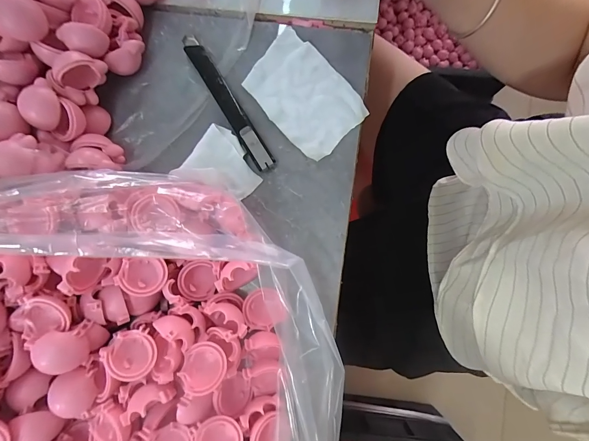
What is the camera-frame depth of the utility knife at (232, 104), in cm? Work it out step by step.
Opposite edges: (185, 36), (268, 168)
Actual size across the line of sight ≈ 12.4 cm
Size in pixels = √((268 − 185)² + (168 − 36)²) = 156 px
Focal length ≈ 310 px
Distance = focal length × actual size ÷ size in pixels = 310 × 12.4 ÷ 156 = 24.6 cm
